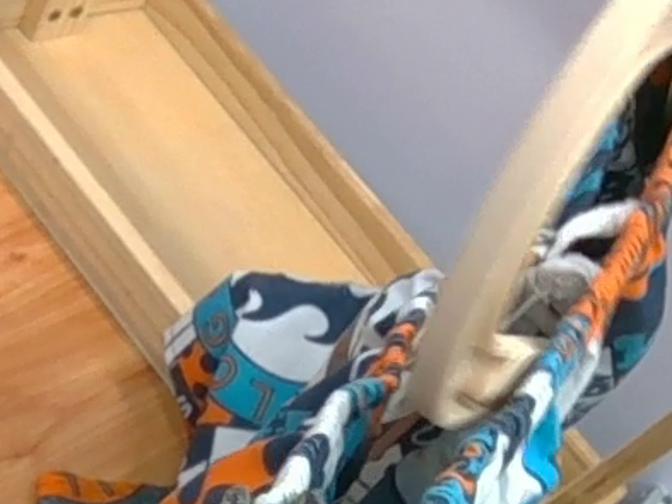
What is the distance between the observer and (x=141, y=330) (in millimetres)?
715

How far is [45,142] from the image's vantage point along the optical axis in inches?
28.74

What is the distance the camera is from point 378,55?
3.003 ft

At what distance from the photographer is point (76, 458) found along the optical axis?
64.3 centimetres

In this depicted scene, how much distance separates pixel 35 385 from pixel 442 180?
0.393 metres

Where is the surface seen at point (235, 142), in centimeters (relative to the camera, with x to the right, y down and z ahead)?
(-8.2, -8.5, 90.2)

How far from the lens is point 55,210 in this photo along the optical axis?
73.8 centimetres

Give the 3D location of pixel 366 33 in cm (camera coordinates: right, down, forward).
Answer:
(2.3, -17.2, 91.7)

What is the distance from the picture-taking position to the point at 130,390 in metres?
0.697

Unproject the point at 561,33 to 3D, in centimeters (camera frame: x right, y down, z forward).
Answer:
(16.0, -15.4, 82.7)

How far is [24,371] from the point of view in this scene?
665mm

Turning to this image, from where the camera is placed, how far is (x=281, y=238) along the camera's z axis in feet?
2.804

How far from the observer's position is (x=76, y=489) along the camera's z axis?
0.616 meters

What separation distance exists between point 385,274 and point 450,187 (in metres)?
0.097
